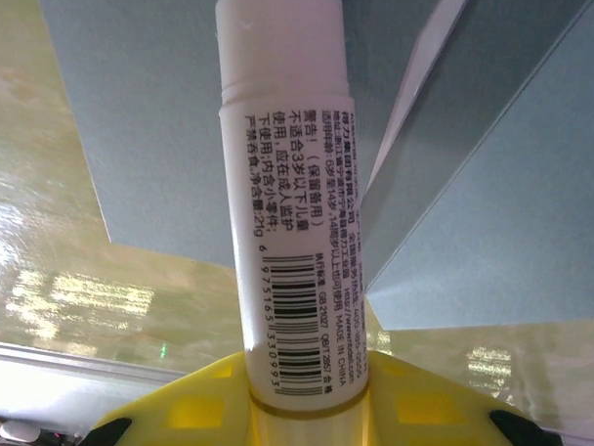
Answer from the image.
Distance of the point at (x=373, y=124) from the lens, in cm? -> 9.9 centimetres
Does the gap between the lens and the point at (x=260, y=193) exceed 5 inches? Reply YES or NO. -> NO
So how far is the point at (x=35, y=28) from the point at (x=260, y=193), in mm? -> 73 millimetres
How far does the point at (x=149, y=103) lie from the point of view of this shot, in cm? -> 10.3 centimetres
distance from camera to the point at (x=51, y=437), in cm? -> 77.1 centimetres
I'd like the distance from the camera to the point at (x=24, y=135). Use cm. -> 11.8 centimetres
